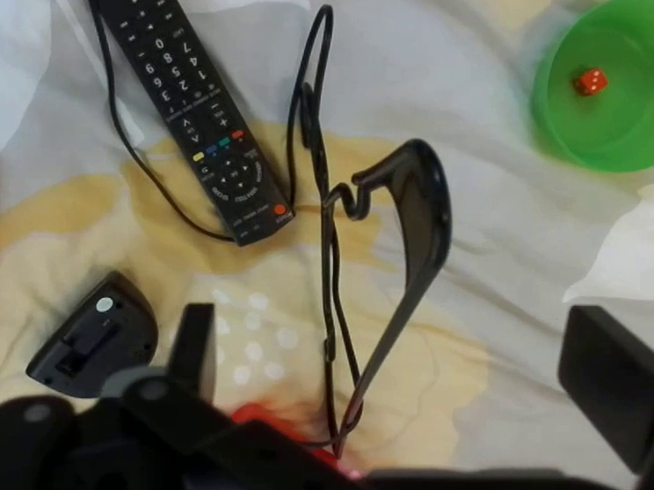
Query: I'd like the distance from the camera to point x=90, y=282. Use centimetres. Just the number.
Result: 47.8
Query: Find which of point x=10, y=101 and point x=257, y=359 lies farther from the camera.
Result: point x=257, y=359
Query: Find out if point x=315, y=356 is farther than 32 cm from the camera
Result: yep
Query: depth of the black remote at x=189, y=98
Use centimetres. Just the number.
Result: 44.5
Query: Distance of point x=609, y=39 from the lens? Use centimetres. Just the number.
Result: 49.3
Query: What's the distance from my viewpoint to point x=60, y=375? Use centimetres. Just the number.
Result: 46.7
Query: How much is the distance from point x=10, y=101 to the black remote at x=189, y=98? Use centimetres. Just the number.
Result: 12.5
